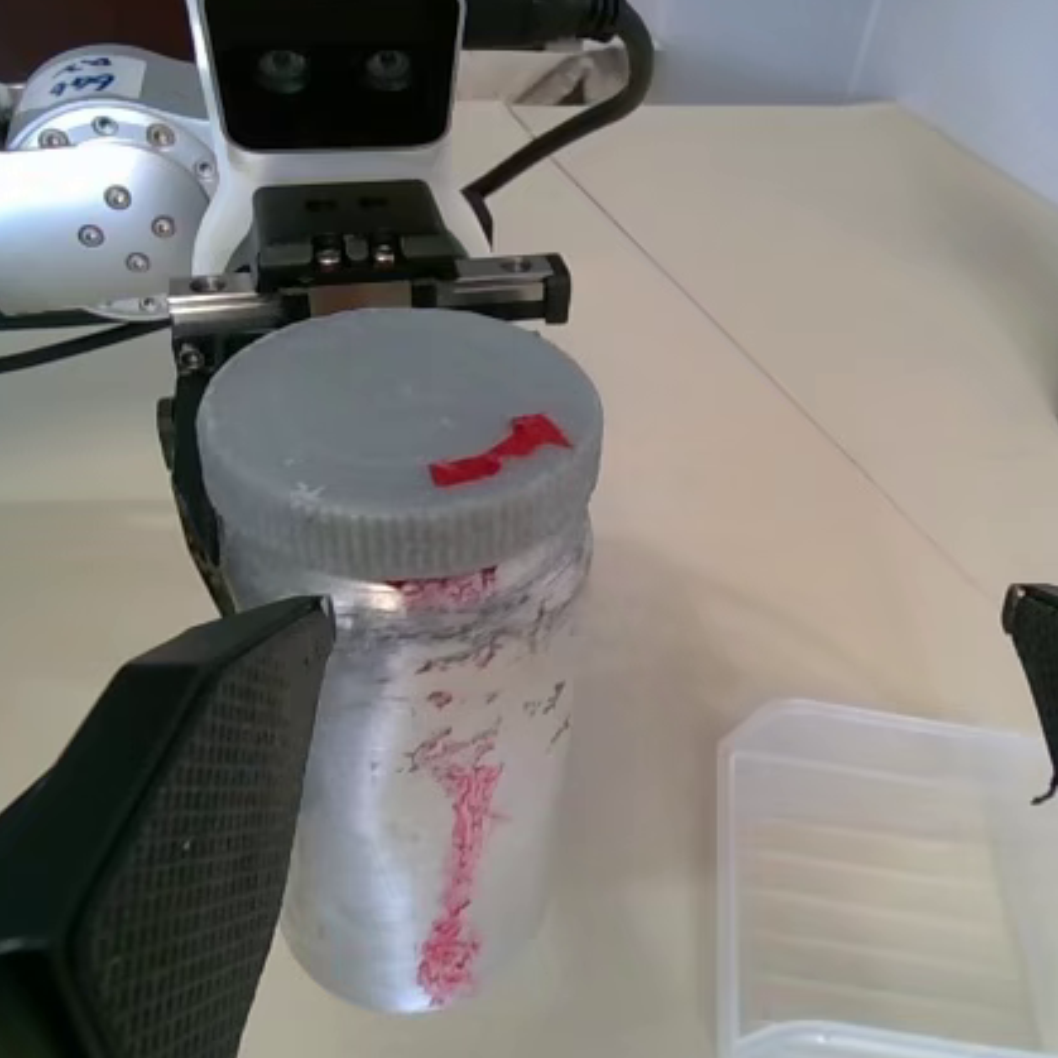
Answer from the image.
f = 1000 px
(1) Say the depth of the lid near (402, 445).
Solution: 0.120 metres from the camera.
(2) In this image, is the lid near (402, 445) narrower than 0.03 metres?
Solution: No
